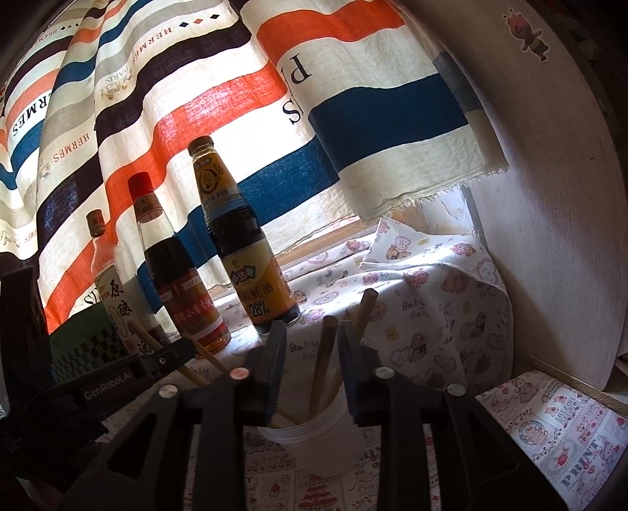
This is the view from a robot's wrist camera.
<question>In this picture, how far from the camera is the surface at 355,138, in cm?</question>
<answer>I'd estimate 18.0 cm.</answer>
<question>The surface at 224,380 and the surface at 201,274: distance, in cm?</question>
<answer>My estimate is 26.7 cm.</answer>
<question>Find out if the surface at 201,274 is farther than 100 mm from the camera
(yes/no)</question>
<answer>Yes.</answer>
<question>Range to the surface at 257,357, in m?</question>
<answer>The surface at 257,357 sits about 0.092 m away.</answer>
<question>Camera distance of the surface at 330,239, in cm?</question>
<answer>It's 40.0 cm away.</answer>
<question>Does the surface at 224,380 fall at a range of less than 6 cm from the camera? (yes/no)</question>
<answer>No.</answer>
